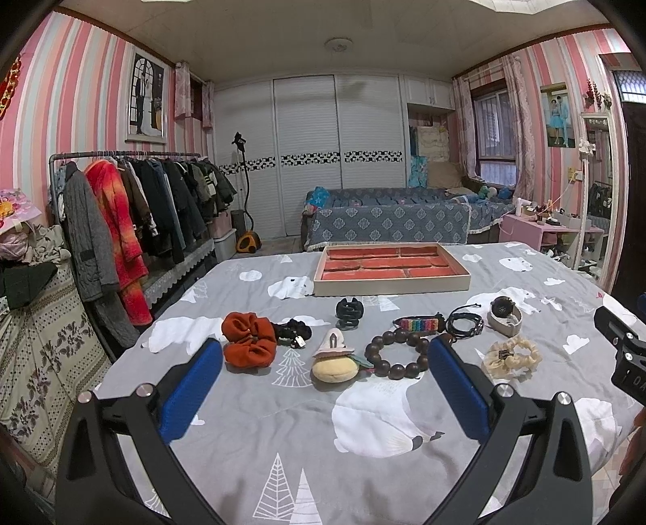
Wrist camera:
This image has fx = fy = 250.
**Question:** Range to the cream scrunchie at x=512, y=358 (metres)? Reply in plain English.
**Answer:** In camera coordinates, the cream scrunchie at x=512, y=358 has a depth of 0.231 metres.

**Question:** Between the spot at x=370, y=122 and the orange scrunchie at x=249, y=339, which is at greater depth? Reply in plain English.
**Answer:** For the spot at x=370, y=122 versus the orange scrunchie at x=249, y=339, the deeper object is the spot at x=370, y=122.

**Question:** Check whether the distance from the camera to the yellow plush clip at x=334, y=366 exceeds 0.4 metres. Yes or no?
**Answer:** No

**Question:** Distance from the clothes rack at x=133, y=210 to the spot at x=365, y=449 (metres)? Reply in plain English.
**Answer:** A string stretched from the spot at x=365, y=449 to the clothes rack at x=133, y=210 would measure 1.592 metres.

**Question:** The blue-covered sofa at x=388, y=222 — depth (metres)? Reply in plain English.
**Answer:** From where the picture was taken, the blue-covered sofa at x=388, y=222 is about 1.779 metres away.

**Question:** camera to the spot at x=365, y=449 distance pls
Use metres. Reply in plain English.
**Answer:** The depth of the spot at x=365, y=449 is 0.189 metres.

**Question:** Say whether the clothes rack at x=133, y=210 sits closer to the lens than the watch at x=504, y=315 does. Yes or no?
**Answer:** No

**Question:** From where this photo was taken, how far away is the spot at x=385, y=57 (metres)? Reply in plain English.
**Answer:** The spot at x=385, y=57 appears at a camera distance of 2.506 metres.

